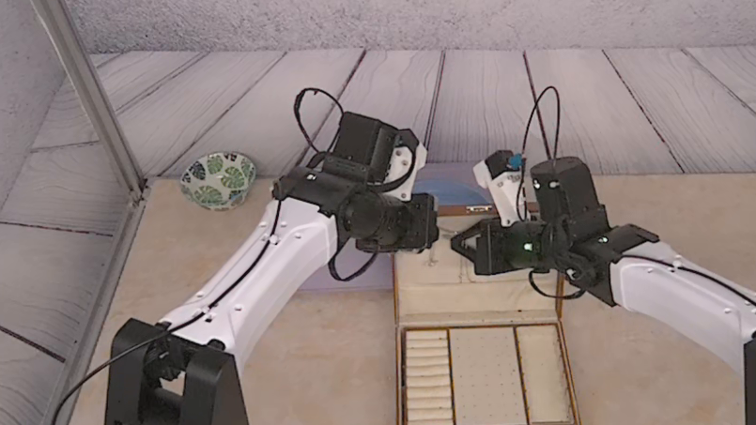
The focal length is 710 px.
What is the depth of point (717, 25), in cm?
105.1
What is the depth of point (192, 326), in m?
0.53
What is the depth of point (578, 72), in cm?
110.8
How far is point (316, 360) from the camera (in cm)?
101.3
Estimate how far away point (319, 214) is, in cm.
63.5
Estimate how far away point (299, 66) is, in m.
1.10
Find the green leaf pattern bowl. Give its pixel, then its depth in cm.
(217, 179), 121.8 cm
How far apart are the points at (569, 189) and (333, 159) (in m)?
0.25
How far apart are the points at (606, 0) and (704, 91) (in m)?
0.25
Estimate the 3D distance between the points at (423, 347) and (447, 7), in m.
0.49
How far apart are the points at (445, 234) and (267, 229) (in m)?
0.35
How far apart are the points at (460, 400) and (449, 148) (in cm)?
48.0
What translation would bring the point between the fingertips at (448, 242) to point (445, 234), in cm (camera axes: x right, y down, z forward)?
-0.4, -1.1, 0.0
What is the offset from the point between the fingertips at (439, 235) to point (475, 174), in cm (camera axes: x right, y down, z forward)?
4.5, -7.5, -3.6
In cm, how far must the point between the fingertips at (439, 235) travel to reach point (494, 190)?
9.9
